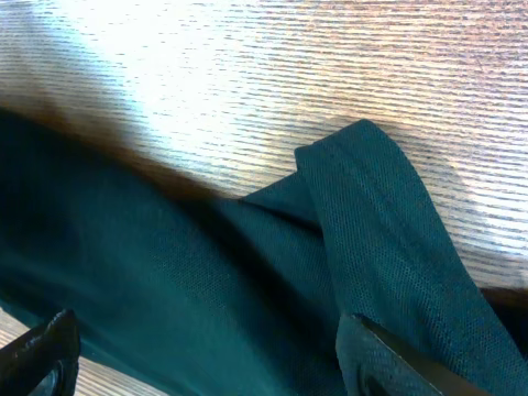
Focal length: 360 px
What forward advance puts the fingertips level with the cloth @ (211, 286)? Approximately 5.3 centimetres.
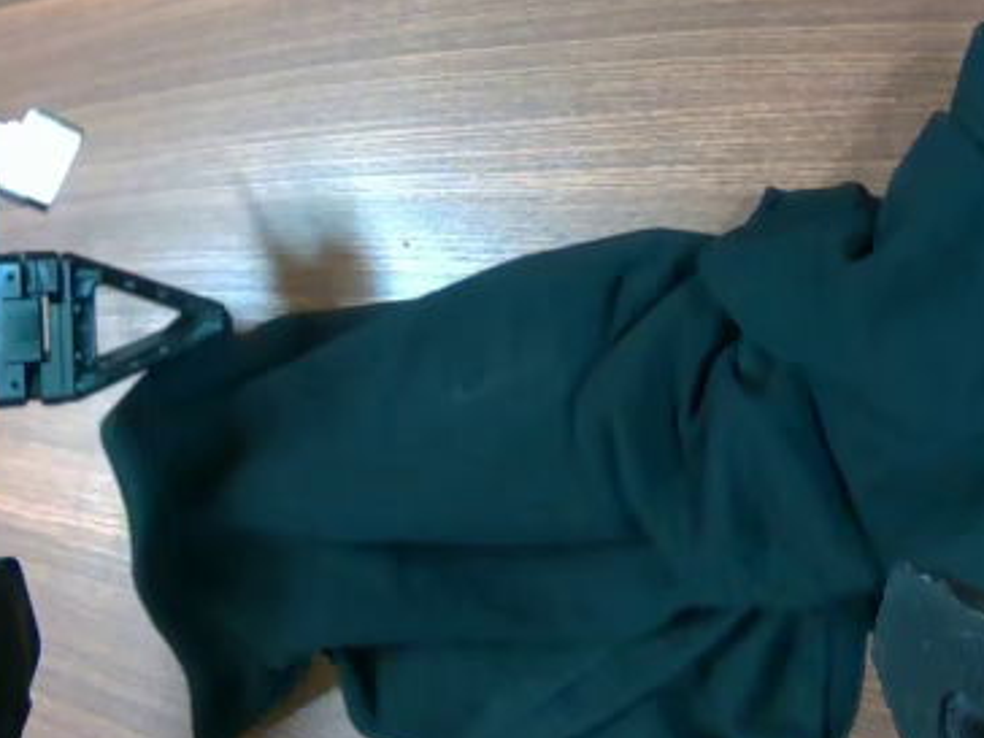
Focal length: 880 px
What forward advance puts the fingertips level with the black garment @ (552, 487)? Approximately 20.5 centimetres.
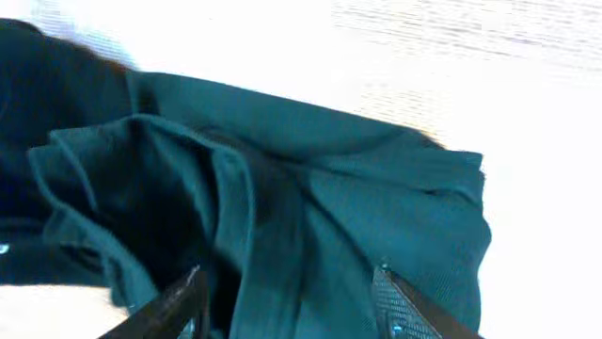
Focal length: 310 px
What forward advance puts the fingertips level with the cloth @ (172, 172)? Approximately 5.9 centimetres.
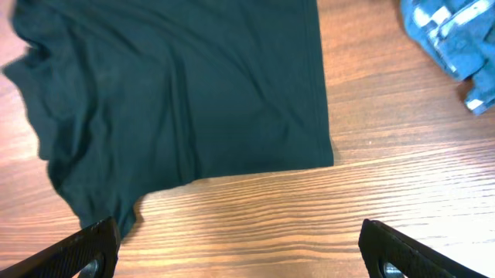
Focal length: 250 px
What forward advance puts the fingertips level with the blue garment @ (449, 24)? Approximately 26.6 centimetres.
